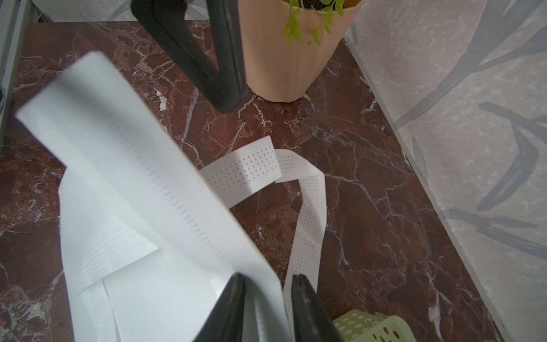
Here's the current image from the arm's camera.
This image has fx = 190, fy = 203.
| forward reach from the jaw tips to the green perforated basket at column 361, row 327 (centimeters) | 7 |
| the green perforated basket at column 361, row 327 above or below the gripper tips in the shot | below |
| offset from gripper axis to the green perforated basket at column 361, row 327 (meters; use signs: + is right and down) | +0.11, +0.17 |
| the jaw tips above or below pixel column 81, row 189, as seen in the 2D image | below |
